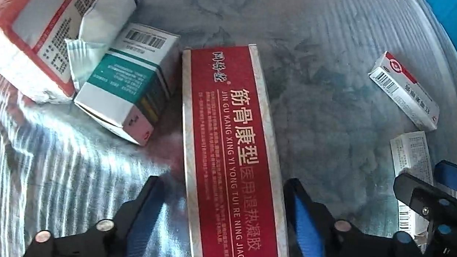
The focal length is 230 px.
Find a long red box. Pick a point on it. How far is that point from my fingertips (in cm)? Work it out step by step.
Where the fingertips would meet: at (220, 181), depth ≈ 13.1 cm
Long red box: at (233, 176), depth ≈ 10.2 cm
Forward = object depth - fingertip depth = 10.2 - 13.1 = -2.9 cm
Right of the fingertips ≈ 0.6 cm
Down from the fingertips ≈ -1.0 cm
Distance = sqrt(forward^2 + right^2 + down^2) = sqrt((-2.9)^2 + 0.6^2 + (-1.0)^2) = 3.1 cm
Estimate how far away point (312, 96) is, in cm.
14.4
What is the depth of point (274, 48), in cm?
15.7
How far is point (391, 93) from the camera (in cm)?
13.9
